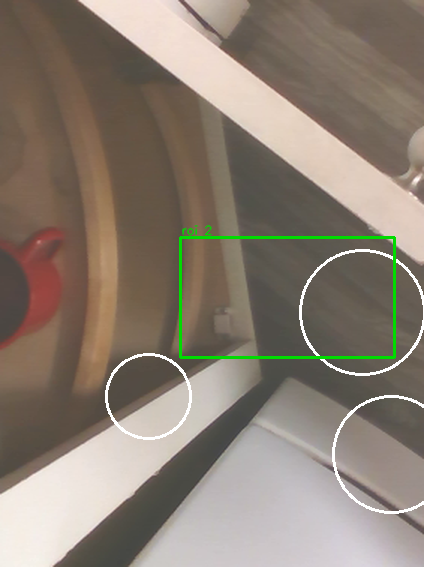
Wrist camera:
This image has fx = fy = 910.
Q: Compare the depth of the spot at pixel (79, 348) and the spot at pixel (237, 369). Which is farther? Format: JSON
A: {"answer": "spot at pixel (237, 369)"}
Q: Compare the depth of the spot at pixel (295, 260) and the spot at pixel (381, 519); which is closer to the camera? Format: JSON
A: {"answer": "spot at pixel (381, 519)"}
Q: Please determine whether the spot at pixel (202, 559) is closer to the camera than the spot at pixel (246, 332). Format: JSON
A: {"answer": true}
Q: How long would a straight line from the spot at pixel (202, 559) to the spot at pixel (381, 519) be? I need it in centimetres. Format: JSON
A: {"answer_cm": 27.4}
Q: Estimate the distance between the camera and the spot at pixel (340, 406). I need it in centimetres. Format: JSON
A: {"answer_cm": 106.1}
